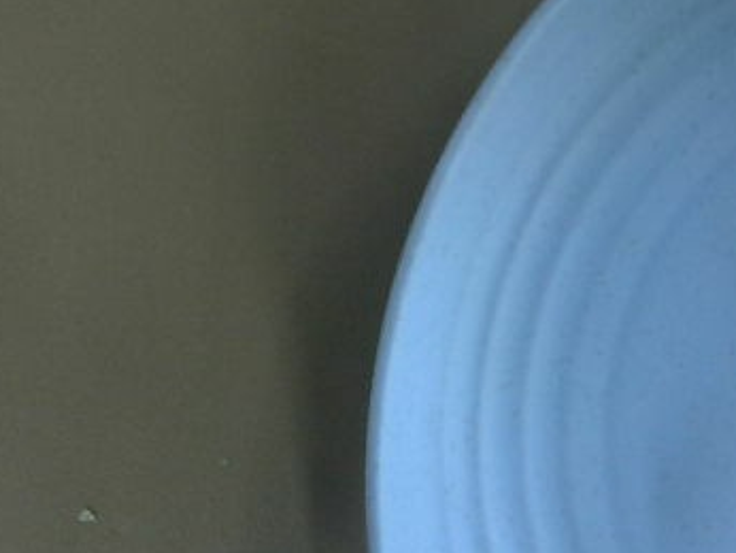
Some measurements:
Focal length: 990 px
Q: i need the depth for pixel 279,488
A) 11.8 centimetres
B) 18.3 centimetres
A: B) 18.3 centimetres
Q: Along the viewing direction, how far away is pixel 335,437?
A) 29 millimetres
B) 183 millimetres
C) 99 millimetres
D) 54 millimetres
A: B) 183 millimetres
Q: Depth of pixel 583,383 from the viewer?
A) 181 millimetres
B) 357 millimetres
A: A) 181 millimetres
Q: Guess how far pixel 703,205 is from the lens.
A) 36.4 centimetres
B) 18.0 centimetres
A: B) 18.0 centimetres
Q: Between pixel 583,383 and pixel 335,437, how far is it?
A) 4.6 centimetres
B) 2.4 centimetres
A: A) 4.6 centimetres
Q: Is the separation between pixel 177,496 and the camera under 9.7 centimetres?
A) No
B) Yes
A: A) No
